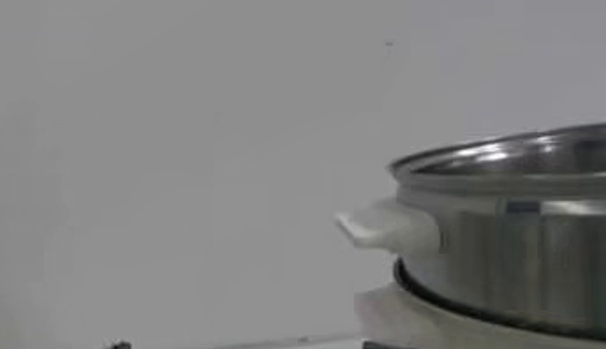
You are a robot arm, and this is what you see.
Question: From the viewpoint of this shot, is the spot at pixel x=157, y=59 under 1000 mm away?
A: No B: Yes
Answer: B

Question: From the viewpoint of this shot, is the spot at pixel x=446, y=182 under 700 mm away?
A: No B: Yes
Answer: B

Question: From the viewpoint of this shot, is the spot at pixel x=110, y=184 under 300 mm away?
A: Yes B: No
Answer: B

Question: From the viewpoint of this shot, is the spot at pixel x=377, y=279 under 1000 mm away?
A: No B: Yes
Answer: B

